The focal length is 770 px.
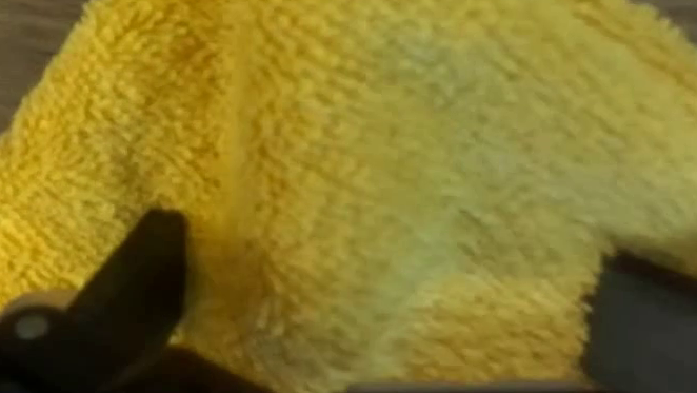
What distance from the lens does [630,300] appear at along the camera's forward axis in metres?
0.127

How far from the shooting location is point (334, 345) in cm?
14.3

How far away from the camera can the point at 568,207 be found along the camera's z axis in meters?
0.134

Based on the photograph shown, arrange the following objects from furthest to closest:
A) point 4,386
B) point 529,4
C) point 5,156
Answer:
1. point 5,156
2. point 529,4
3. point 4,386

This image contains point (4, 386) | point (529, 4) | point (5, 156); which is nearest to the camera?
point (4, 386)

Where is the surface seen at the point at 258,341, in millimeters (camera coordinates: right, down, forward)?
(-17, 27, 144)

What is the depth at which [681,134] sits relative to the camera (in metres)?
0.127

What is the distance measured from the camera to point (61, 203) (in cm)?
14.4

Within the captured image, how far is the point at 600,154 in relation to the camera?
5.07 inches

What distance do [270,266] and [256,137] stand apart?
0.023m

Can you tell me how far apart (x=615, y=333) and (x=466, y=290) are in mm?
24

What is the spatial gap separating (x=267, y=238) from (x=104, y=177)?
0.034m

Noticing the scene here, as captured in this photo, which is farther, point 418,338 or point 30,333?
point 418,338

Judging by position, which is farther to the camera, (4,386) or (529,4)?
(529,4)

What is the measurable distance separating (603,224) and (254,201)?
58mm

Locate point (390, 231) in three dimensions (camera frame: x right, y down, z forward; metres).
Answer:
(0.007, 0.006, 0.137)

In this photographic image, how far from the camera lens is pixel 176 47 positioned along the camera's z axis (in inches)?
5.29

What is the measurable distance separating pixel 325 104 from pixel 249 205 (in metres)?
0.024

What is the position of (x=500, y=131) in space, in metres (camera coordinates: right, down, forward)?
(0.025, -0.011, 0.131)

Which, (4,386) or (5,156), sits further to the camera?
(5,156)

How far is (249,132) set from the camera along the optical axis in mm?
135

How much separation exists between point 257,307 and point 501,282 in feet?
0.142

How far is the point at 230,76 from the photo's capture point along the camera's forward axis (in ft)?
0.439
